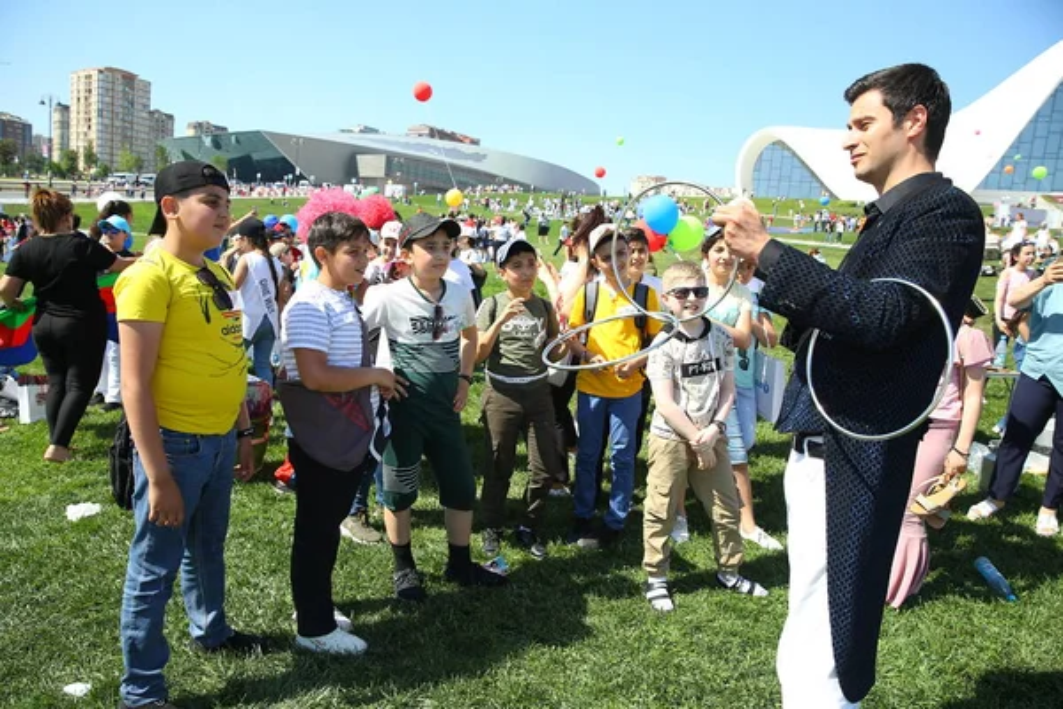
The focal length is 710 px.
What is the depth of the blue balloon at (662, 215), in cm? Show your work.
Edges: (660, 194), (660, 234)
Real size ≈ 32.0 cm
Size in the image = 234 - 194 = 40 px
Distance = focal length * real size / size in the image = 710 * 32.0 / 40 = 568.0 cm
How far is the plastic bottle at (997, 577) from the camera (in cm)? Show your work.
Edges: (976, 558), (1014, 601)
Real size ≈ 36.8 cm
Size in the image = sqrt((1014 - 976)^2 + (601 - 558)^2) = 57 px
Distance = focal length * real size / size in the image = 710 * 36.8 / 57 = 458.4 cm
